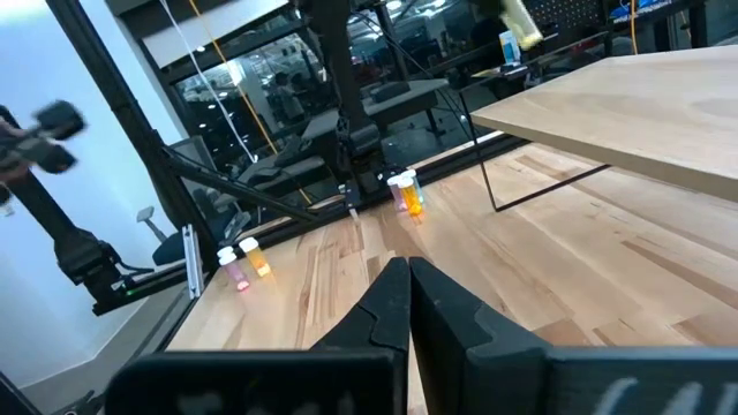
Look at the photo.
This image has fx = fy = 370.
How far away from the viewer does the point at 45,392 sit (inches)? The depth is 99.8 inches.
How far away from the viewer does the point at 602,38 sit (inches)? The depth is 84.3 inches.
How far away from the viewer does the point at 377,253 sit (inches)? The depth is 22.2 inches.
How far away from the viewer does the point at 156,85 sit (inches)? The depth is 137.0 inches.
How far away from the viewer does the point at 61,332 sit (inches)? The depth is 104.7 inches.
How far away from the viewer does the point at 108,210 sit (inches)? The depth is 110.2 inches.
